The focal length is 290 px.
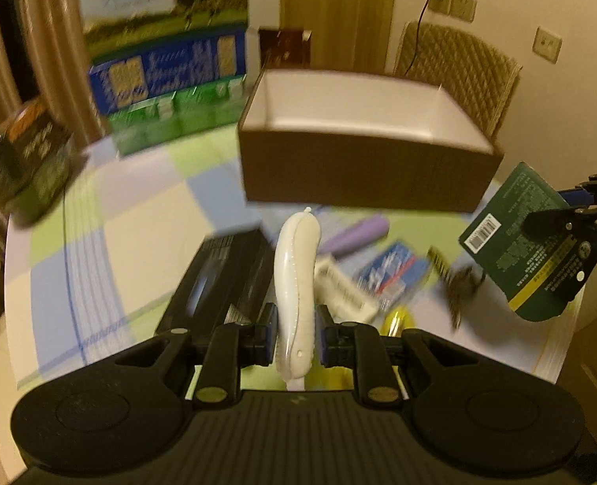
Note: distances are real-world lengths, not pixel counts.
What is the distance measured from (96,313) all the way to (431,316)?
14.69 inches

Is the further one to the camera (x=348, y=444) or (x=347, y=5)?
(x=347, y=5)

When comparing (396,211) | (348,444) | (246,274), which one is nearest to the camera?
(348,444)

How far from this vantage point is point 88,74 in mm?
321

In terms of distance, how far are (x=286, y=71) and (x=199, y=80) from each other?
0.501 feet

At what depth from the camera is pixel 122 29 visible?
298mm

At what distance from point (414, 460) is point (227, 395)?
44mm

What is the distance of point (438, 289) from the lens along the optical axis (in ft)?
1.008

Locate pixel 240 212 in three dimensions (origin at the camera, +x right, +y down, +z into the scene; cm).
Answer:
(-7.6, -3.9, 37.6)

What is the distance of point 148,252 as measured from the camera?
0.331 m

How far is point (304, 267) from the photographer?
0.436 ft

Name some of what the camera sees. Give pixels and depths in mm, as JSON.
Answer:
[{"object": "desk", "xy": [107, 233], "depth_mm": 347}, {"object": "white toothbrush", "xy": [298, 280], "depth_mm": 130}]

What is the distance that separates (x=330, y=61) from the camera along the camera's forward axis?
2.803 ft

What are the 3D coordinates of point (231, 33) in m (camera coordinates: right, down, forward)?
(-0.113, -0.349, 0.393)

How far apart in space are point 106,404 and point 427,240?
371 millimetres

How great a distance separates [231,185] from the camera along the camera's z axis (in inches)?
16.13

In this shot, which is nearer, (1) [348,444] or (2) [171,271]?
(1) [348,444]

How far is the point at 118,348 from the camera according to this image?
251 mm
